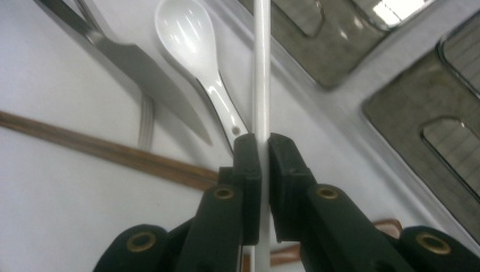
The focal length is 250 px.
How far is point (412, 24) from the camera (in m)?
0.219
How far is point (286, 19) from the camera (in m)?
0.177
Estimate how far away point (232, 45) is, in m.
0.205
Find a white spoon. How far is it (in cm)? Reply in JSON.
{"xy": [183, 26], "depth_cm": 19.0}
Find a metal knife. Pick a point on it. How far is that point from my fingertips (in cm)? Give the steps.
Where the fingertips would meet: at (259, 150), depth ≈ 11.2 cm
Metal knife: at (129, 58), depth ≈ 17.1 cm
Ahead = object depth - fingertip depth = 17.1 - 11.2 = 5.9 cm
Right of the fingertips ≈ -8.5 cm
Down from the fingertips ≈ -6.1 cm
Straight-line distance = sqrt(ahead^2 + right^2 + down^2) = sqrt(5.9^2 + (-8.5)^2 + (-6.1)^2) = 12.0 cm
